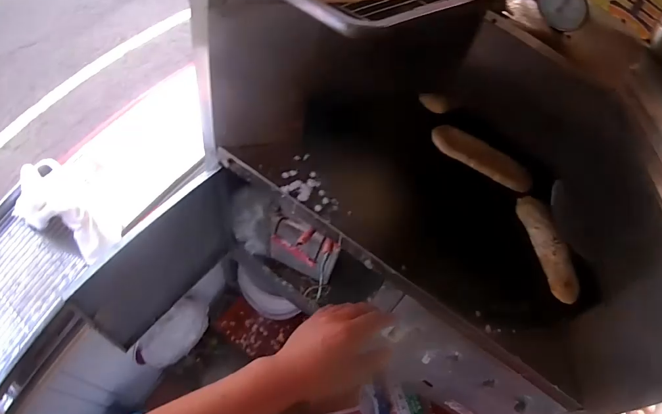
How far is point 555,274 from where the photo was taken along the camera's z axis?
2.045 ft

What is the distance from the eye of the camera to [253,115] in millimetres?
740

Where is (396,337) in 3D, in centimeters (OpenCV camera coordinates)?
(14.3, 28.4, 85.0)

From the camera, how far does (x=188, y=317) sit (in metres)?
1.012

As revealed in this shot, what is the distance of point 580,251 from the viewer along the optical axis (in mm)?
679

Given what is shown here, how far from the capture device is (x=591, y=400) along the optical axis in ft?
1.822

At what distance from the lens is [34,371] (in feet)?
2.021

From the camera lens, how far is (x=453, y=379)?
2.529 feet

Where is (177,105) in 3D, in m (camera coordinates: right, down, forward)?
(-0.471, -0.321, 1.160)

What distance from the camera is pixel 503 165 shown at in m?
0.765

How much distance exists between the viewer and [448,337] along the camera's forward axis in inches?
26.97

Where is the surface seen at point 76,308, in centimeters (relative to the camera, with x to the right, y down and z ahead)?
(-48.2, 17.5, 63.7)
